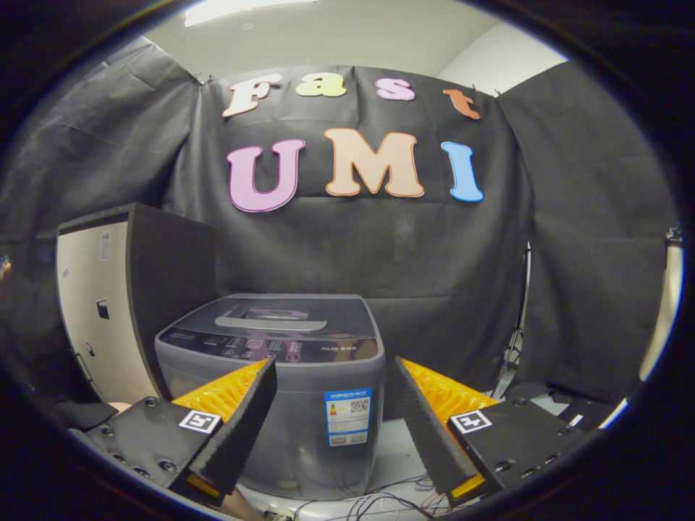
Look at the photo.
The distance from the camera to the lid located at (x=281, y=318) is 42.7 centimeters.
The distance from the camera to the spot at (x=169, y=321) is 33.9 centimeters.
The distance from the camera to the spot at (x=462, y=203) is 78.2 centimeters.
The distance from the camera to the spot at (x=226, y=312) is 44.2 centimeters.
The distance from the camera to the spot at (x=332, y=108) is 74.4 centimeters.
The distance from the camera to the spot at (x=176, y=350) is 26.1 centimeters.
